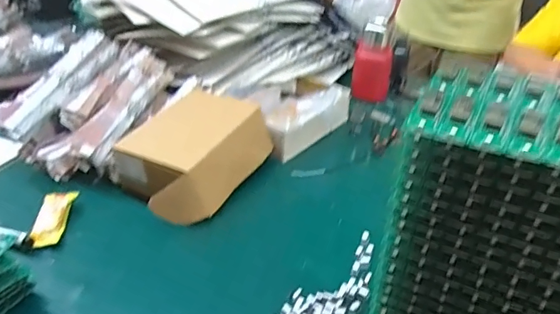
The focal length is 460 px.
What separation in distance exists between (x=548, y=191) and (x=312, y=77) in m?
0.839

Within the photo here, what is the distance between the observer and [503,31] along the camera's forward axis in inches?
55.14

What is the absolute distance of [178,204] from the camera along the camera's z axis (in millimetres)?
658

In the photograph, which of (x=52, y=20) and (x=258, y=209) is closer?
(x=258, y=209)

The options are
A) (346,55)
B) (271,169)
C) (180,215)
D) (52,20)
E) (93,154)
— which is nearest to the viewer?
(180,215)

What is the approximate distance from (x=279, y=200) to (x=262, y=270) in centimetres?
15.6

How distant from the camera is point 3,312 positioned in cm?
52.6

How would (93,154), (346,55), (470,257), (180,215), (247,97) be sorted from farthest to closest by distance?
(346,55)
(247,97)
(93,154)
(180,215)
(470,257)

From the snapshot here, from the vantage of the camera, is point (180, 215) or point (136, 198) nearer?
point (180, 215)

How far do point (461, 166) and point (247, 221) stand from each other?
18.34 inches

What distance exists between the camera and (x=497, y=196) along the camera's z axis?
310 mm

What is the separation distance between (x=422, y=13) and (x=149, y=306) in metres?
1.247

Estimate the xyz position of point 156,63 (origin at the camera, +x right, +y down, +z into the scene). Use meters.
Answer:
(-0.253, -0.192, 0.943)

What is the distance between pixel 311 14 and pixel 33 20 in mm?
1058

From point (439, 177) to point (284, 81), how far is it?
73.5 centimetres

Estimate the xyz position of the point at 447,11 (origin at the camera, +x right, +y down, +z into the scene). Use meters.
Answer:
(0.508, -0.442, 1.395)

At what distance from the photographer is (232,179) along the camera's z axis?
0.730m

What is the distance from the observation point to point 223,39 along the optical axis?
1.021 metres

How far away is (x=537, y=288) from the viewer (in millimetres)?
326

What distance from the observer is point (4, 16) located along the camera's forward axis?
1.181 m

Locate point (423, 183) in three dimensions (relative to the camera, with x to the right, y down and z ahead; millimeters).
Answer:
(104, 19, 336)

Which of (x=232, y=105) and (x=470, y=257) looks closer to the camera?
(x=470, y=257)

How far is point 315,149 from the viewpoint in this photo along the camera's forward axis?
2.984 feet
